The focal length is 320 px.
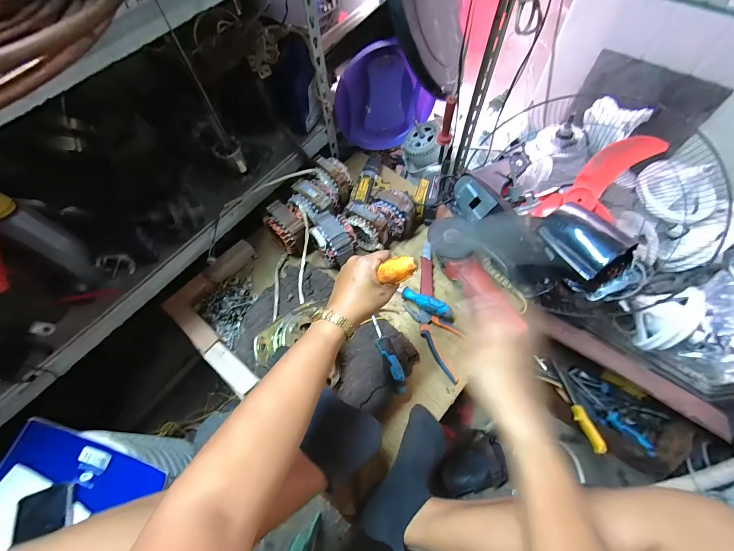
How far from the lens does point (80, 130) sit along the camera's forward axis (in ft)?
1.968

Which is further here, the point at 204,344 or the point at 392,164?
the point at 392,164

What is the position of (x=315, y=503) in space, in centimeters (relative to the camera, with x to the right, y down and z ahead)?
(-13.4, 58.5, 82.9)

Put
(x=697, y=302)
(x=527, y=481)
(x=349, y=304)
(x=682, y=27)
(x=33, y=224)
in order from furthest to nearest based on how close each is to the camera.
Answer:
(x=682, y=27)
(x=697, y=302)
(x=33, y=224)
(x=349, y=304)
(x=527, y=481)

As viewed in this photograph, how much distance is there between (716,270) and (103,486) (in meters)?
1.245

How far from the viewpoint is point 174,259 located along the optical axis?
27.39 inches

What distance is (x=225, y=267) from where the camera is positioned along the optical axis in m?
0.742

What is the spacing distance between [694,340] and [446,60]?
2.687ft

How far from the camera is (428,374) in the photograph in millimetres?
638

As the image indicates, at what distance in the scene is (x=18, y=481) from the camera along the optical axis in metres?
0.546

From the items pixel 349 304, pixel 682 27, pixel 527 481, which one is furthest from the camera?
pixel 682 27

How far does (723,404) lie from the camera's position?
2.247ft

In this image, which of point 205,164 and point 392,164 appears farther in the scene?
point 392,164

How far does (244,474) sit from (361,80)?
82.7 cm

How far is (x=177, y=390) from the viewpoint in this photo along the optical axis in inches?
36.71

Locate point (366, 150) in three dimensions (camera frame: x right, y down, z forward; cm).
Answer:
(-0.2, -36.9, 94.7)

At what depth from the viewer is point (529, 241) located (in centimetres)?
63.1

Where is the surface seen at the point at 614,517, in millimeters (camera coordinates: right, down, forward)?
(240, 235, 313)

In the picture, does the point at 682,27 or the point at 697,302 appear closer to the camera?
the point at 697,302

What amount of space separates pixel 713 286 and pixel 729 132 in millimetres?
454

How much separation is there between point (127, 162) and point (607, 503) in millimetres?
893

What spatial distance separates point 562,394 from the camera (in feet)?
2.704

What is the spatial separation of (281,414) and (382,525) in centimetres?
32.1
